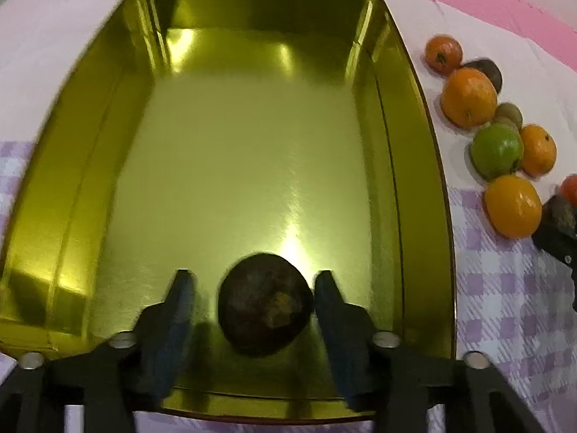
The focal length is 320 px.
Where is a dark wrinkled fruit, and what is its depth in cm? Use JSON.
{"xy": [265, 303], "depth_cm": 10.9}
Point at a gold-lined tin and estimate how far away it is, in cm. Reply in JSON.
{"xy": [403, 63], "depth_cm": 15.3}
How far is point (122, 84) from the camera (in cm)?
19.5
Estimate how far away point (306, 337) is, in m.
0.134
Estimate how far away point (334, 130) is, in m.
0.185
